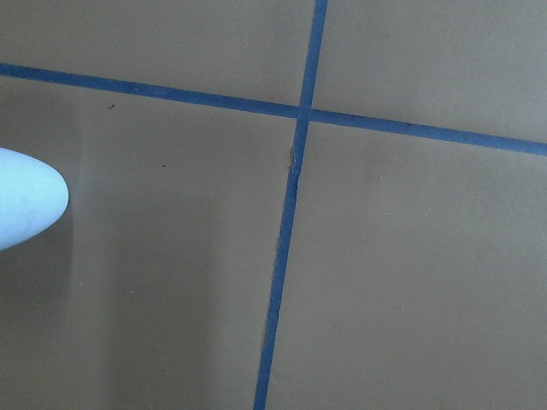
(1) How far away from the viewer does the point at (137, 100) sit (metres)?
Solution: 0.330 meters
(2) What distance is there between the point at (137, 100) and the point at (61, 213) (metres)?
Solution: 0.113 meters
(3) More than 0.77 meters between the camera and the point at (236, 334)? Write 1 for yes and 0 for no.
Solution: 0
(4) Measure the point at (414, 289) to the point at (289, 332), straight line. Report lengths in metres.
Solution: 0.115 meters
(5) Judging from the image, how far is the point at (144, 368) from the point at (236, 334) (metres)?
Solution: 0.086 meters
(6) If I'm looking through this camera, how far away is the point at (144, 368) (metres)?
Solution: 0.345 meters
(7) Depth to the point at (61, 213), please. Report lengths in metres.
Solution: 0.328 meters
